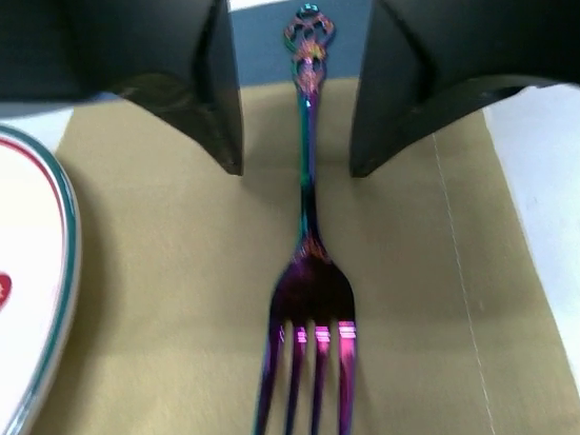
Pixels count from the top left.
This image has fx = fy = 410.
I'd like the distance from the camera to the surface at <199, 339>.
12.8 centimeters

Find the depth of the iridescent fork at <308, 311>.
12.4 centimeters

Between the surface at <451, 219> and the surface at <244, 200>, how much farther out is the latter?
2.0 centimeters

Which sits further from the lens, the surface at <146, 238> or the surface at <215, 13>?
The surface at <146, 238>

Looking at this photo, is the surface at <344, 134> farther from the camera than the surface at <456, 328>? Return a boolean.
True

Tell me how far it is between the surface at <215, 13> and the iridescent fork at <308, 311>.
8.3 centimeters

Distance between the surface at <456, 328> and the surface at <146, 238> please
10.9 centimeters

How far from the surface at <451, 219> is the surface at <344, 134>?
5.4 centimeters

